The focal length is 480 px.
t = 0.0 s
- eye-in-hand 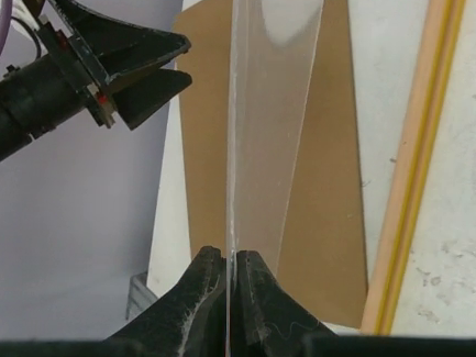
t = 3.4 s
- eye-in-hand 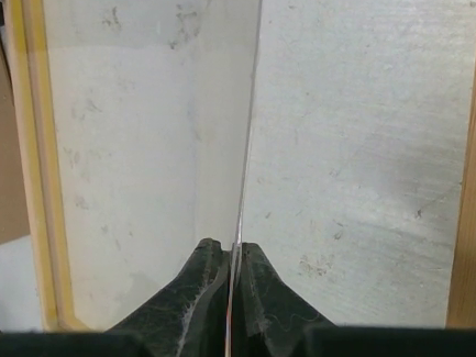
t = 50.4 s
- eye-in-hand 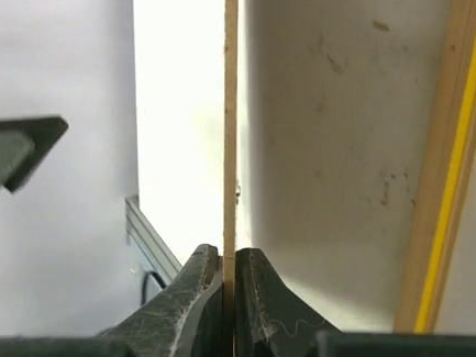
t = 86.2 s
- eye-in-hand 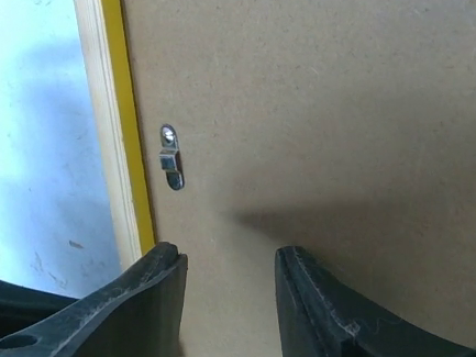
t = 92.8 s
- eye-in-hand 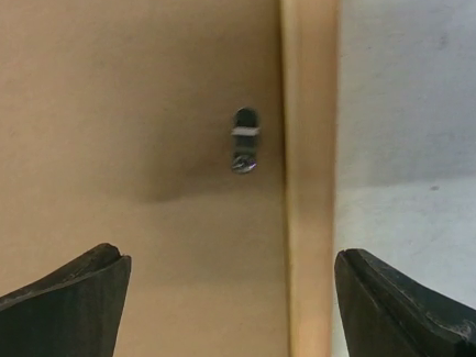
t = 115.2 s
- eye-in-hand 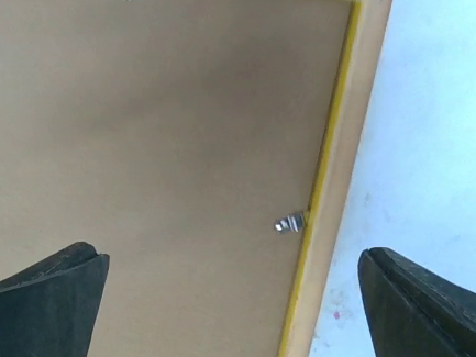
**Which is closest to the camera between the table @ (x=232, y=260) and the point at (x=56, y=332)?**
The point at (x=56, y=332).

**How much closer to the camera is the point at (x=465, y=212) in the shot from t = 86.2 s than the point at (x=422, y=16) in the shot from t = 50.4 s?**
126 millimeters.

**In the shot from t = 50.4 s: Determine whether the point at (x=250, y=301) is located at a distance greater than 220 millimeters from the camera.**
No.

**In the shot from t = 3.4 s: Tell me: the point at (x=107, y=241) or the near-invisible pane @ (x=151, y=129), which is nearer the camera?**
The near-invisible pane @ (x=151, y=129).

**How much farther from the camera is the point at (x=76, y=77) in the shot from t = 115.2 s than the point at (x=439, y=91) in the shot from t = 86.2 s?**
111 millimeters.

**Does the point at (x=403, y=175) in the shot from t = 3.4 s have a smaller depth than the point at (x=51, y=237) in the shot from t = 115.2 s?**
Yes.

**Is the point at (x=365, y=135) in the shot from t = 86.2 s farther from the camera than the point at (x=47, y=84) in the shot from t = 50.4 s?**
No.

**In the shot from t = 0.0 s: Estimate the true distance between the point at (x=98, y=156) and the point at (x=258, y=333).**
Approx. 690 millimeters.

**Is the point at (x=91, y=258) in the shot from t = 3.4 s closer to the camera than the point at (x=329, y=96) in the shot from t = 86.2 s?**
No.

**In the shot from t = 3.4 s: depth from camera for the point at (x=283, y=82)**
Approx. 196 millimeters.

